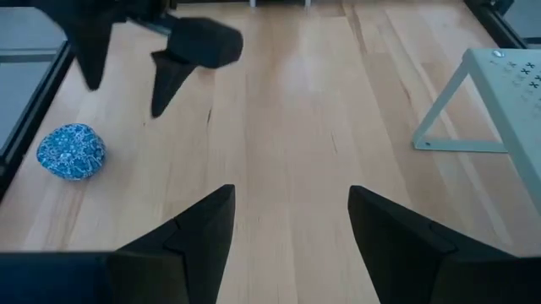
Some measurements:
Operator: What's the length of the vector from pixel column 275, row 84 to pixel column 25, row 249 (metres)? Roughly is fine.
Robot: about 0.36 metres
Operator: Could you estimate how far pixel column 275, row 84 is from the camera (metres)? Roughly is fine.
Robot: about 0.41 metres
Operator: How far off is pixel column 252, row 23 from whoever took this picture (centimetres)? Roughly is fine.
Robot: about 50 centimetres
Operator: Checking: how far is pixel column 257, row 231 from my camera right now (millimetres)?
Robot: about 293 millimetres
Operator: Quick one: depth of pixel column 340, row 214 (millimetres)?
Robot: about 303 millimetres
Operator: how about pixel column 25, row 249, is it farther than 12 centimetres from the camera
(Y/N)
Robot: Y
